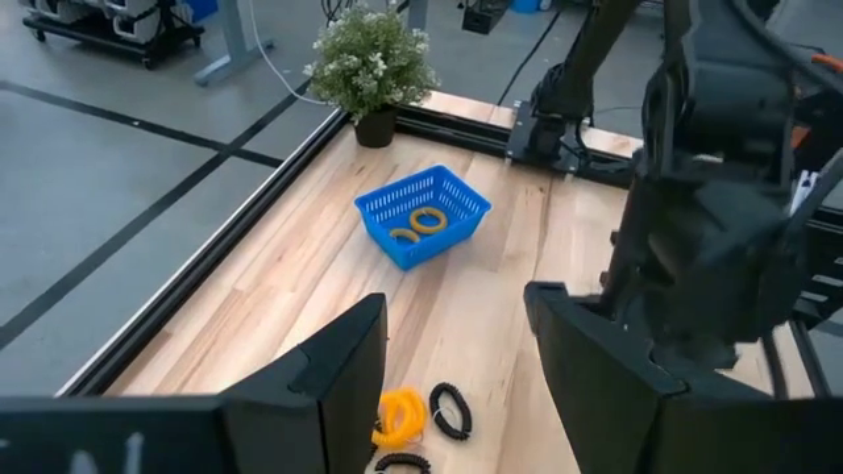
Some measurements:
If a printer prints this photo starting from its top edge, which of the potted plant or the orange spring keychain at (402, 403) gets printed first? Answer: the potted plant
Suppose the robot's fingers can barely span the blue basket at (435, 188). Would they span the black spring keychain at (455, 433)? Answer: yes
With two side-by-side cameras at this spot, which would have the bigger pixel offset between views: the black spring keychain at (455, 433) or the potted plant? Answer: the black spring keychain
If the items were listed from top to bottom as they appear in the image, would the orange spring keychain at (402, 403) come before the potted plant? Answer: no
Would a photo of the blue basket at (435, 188) taken from the same distance as one of the black spring keychain at (455, 433) show it smaller? Answer: no
